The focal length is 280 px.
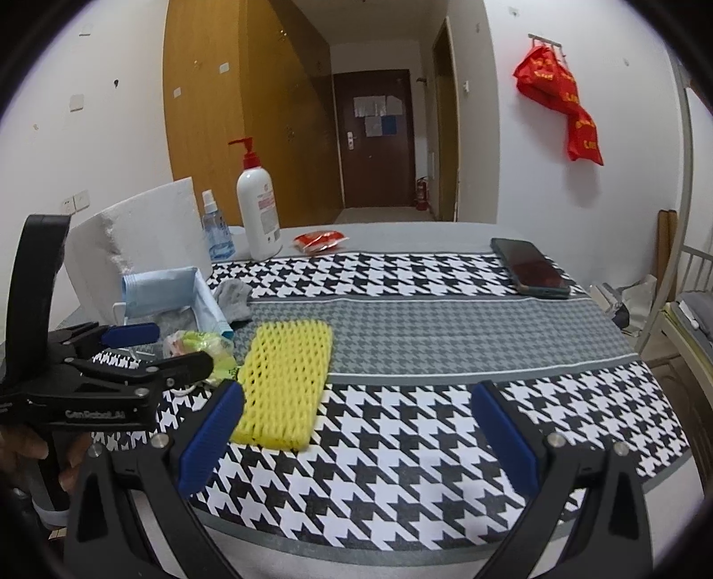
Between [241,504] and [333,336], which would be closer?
[241,504]

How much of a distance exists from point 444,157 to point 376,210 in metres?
1.437

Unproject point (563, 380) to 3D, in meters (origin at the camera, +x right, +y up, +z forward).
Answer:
(0.165, -0.062, 0.165)

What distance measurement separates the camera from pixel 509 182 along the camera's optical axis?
1.052 metres

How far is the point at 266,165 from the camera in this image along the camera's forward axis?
4.800 feet

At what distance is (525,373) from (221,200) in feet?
5.478

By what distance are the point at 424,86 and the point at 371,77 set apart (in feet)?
2.407

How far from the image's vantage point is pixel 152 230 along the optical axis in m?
0.252

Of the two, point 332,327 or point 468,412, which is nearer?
point 468,412

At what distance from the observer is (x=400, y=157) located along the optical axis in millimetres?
3334

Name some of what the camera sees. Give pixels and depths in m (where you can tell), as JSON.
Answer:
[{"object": "foam net", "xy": [285, 379]}, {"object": "spray bottle", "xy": [216, 232], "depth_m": 0.429}, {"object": "phone", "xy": [530, 271], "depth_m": 0.293}, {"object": "tissue pack", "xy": [195, 348]}]

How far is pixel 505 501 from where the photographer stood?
104mm

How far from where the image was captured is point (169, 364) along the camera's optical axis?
0.417 feet

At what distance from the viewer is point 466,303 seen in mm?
270

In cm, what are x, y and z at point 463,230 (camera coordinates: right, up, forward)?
(19.6, 13.5, 46.4)

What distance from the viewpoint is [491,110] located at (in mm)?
958

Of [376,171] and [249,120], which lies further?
[376,171]

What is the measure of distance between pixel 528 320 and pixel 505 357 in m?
0.066
